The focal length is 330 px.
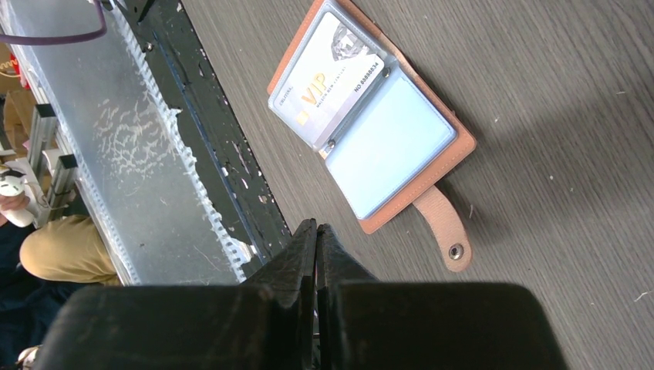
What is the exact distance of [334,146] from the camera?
10.46 inches

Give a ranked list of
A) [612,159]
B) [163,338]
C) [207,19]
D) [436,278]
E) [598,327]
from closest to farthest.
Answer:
[163,338] < [612,159] < [598,327] < [436,278] < [207,19]

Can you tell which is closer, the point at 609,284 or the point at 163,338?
the point at 163,338

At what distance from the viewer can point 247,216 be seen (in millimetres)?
376

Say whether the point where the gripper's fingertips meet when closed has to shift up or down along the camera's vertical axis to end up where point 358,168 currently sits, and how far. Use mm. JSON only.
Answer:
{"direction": "up", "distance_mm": 33}

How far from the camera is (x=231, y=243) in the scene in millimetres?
407

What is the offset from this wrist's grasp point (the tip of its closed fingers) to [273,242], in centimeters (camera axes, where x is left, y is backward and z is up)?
(5.1, -21.2, -4.0)

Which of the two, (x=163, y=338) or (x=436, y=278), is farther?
(x=436, y=278)

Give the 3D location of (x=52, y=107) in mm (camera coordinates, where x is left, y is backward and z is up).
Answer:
(552, -673, 167)

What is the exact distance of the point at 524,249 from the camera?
20.8 centimetres

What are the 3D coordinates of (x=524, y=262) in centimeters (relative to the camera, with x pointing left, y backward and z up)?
(-12.8, -21.1, -4.7)

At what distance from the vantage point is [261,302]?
0.04 metres

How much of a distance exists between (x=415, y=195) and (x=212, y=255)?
316 millimetres

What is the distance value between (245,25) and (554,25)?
23.7 cm

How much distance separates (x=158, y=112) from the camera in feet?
1.40

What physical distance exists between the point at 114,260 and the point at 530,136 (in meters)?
0.80

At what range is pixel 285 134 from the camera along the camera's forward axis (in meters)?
0.31

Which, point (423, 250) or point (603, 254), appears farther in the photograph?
point (423, 250)

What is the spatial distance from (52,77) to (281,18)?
60.4 centimetres

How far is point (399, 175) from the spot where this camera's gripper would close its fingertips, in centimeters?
9.0

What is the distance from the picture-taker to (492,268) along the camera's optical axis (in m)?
0.22

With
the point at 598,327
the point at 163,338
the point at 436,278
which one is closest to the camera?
the point at 163,338

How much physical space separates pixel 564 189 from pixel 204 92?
33.6cm

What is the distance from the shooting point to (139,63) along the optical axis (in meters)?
0.42

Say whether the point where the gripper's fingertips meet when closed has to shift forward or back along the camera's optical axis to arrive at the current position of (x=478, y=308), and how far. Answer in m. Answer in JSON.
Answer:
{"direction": "back", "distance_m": 0.117}

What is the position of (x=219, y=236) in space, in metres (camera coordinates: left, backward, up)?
(0.130, -0.418, -0.059)

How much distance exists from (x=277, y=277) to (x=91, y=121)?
2.096 feet
